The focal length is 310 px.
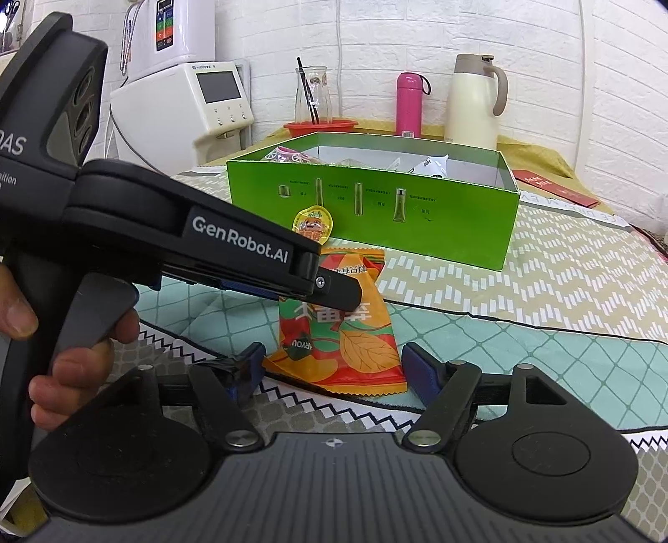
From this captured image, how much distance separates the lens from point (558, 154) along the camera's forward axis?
62.2 centimetres

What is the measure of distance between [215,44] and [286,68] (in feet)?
0.793

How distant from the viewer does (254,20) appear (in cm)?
69.8

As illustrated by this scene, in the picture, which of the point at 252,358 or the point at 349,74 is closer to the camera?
the point at 252,358

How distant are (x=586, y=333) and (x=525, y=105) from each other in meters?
0.715

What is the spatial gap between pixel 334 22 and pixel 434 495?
0.946 metres

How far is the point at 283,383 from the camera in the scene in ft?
0.501

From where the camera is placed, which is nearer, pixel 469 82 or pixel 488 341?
pixel 488 341

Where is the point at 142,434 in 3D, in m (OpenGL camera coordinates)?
(-0.041, -0.034, -0.050)

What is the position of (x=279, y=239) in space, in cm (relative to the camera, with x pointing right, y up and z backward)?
(-1.6, 0.9, -8.7)

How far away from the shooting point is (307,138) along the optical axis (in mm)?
434

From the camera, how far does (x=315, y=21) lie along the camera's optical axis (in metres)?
0.663

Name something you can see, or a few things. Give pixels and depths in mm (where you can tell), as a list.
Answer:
- glass carafe (312, 96)
- white water dispenser (183, 104)
- cup (312, 223): 275 mm

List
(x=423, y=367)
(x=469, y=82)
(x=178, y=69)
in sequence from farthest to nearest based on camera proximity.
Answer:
1. (x=178, y=69)
2. (x=469, y=82)
3. (x=423, y=367)

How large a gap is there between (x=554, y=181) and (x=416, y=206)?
1.715 ft

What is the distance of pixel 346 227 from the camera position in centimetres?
27.9

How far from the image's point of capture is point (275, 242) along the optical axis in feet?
0.286

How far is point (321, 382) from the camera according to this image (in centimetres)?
14.5
